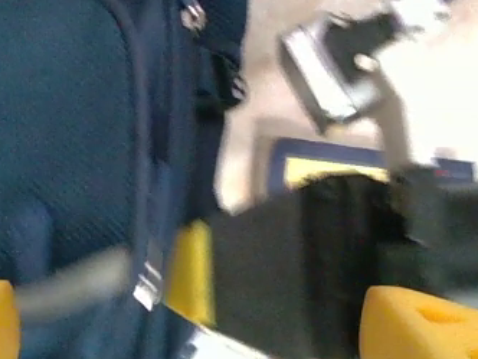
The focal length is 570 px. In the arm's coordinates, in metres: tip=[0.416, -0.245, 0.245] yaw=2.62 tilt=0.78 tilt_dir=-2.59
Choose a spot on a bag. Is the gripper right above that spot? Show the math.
Bag: pixel (3, 100)
Going straight down, the gripper lands at: (75, 277)
Gap right in the image ≈ -0.021 m
Gap up in the image ≈ 0.053 m
Image right, in the arm's axes = (cos(yaw), sin(yaw)) = (cos(2.62), sin(2.62)) = (-0.867, 0.498)
Image up, in the arm's axes = (-sin(yaw), cos(yaw)) = (-0.498, -0.867)
Move = gap right × image right + gap up × image up = -0.021 × (-0.867, 0.498) + 0.053 × (-0.498, -0.867) = (-0.008, -0.056) m
Target = tip + move = (0.416, -0.245) + (-0.008, -0.056) = (0.408, -0.301) m
Distance to move = √((-0.008)² + (-0.056)²) = 0.057 m
Lined up (within 0.02 m)? 0.057 ≥ 0.02, so no
